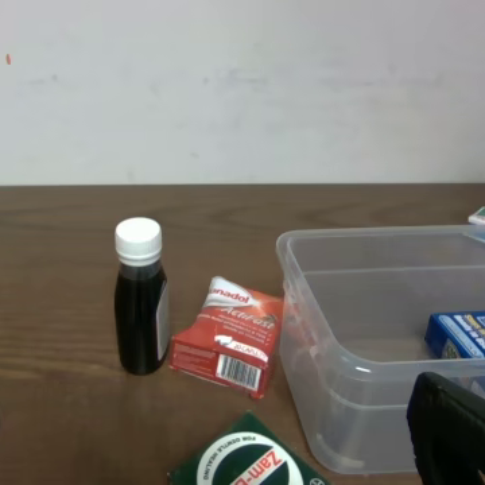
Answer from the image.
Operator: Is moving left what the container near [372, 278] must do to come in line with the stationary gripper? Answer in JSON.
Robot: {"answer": true}
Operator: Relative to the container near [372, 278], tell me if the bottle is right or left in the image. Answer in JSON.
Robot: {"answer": "left"}
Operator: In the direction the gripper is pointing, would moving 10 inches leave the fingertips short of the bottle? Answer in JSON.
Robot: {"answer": false}
